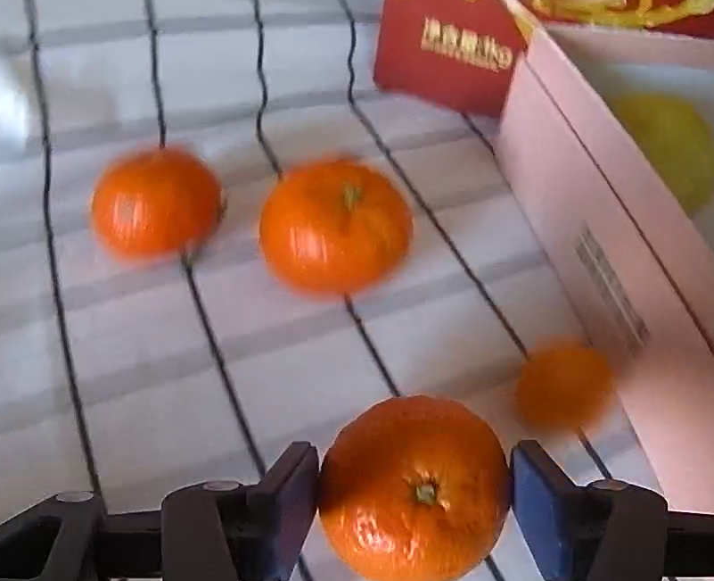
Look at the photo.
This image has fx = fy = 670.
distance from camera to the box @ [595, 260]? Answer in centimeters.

21.6 cm

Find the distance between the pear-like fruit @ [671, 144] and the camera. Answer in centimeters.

22.0 cm

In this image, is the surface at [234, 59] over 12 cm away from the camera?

Yes

